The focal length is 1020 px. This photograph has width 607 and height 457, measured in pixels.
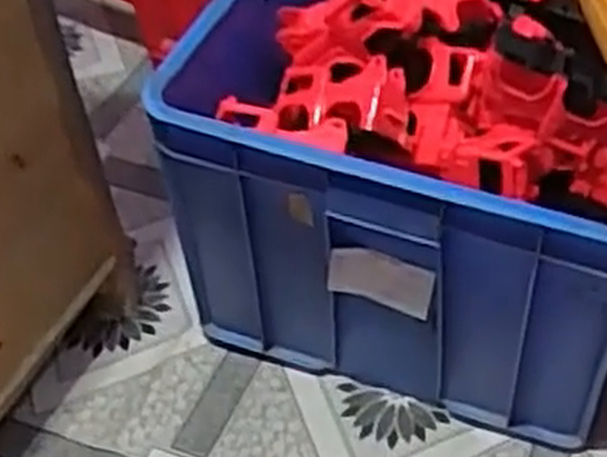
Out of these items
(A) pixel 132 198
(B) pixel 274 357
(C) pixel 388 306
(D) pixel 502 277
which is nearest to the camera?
(D) pixel 502 277

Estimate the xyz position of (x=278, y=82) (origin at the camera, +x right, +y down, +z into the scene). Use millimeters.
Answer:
(-25, -159, 1141)

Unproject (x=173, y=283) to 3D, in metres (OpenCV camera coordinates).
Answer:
(-0.159, 0.069, 1.303)

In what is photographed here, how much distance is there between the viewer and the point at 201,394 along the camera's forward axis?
1186 mm

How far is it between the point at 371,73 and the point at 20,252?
394 mm

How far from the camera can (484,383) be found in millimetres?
1060

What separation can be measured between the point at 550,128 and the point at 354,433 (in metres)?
0.390

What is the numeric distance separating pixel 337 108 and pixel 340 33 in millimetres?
78

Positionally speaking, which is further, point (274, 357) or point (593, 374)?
point (274, 357)

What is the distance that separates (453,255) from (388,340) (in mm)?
178

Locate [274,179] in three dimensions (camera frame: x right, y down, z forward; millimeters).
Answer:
(-25, -44, 951)

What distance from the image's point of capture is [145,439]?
112.2 cm

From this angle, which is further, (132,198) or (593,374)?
(132,198)

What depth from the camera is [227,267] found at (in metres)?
1.102

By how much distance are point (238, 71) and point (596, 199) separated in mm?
420

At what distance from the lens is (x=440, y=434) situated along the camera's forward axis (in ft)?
3.616

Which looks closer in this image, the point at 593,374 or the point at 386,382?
the point at 593,374

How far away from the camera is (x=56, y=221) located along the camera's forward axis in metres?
1.081

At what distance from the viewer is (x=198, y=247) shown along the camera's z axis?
1103 millimetres

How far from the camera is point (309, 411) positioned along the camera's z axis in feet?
3.708

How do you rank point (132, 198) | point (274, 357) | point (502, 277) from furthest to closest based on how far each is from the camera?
1. point (132, 198)
2. point (274, 357)
3. point (502, 277)

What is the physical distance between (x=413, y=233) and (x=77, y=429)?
45.7 centimetres

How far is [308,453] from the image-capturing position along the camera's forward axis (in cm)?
108.7
